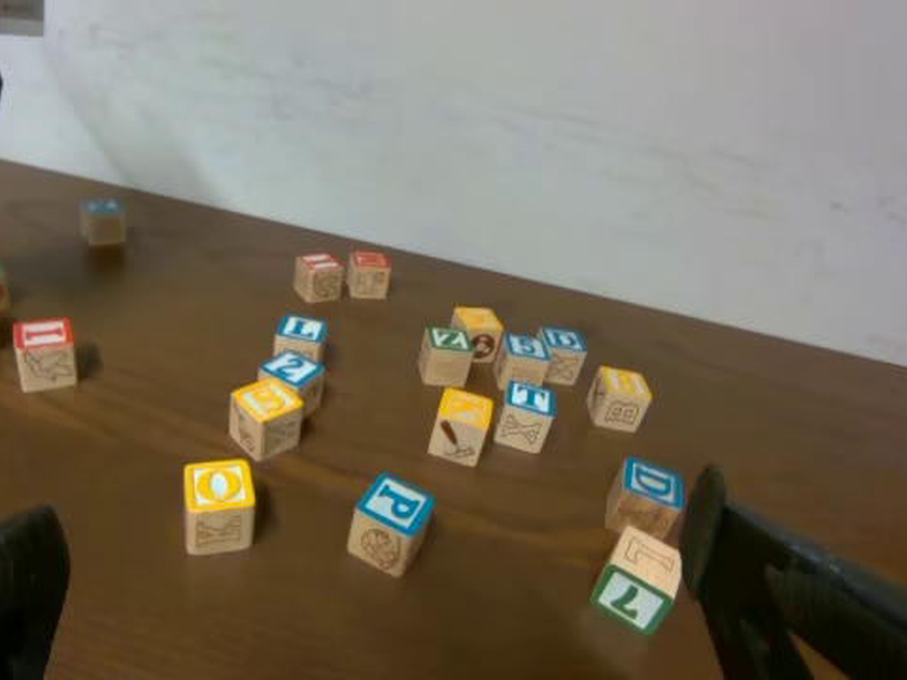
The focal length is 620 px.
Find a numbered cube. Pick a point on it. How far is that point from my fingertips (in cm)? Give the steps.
Where the fingertips would meet: at (369, 562), depth ≈ 9.5 cm
Numbered cube: at (390, 518), depth ≈ 27.8 cm
Ahead = object depth - fingertip depth = 27.8 - 9.5 = 18.3 cm
Right of the fingertips ≈ 0.9 cm
Down from the fingertips ≈ 4.7 cm
Straight-line distance = √(ahead² + right² + down²) = √(18.3² + 0.9² + 4.7²) = 18.9 cm
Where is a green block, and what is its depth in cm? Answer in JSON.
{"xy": [626, 595], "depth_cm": 28.4}
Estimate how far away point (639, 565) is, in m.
0.282
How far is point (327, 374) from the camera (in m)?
0.419
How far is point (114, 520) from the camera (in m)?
0.290
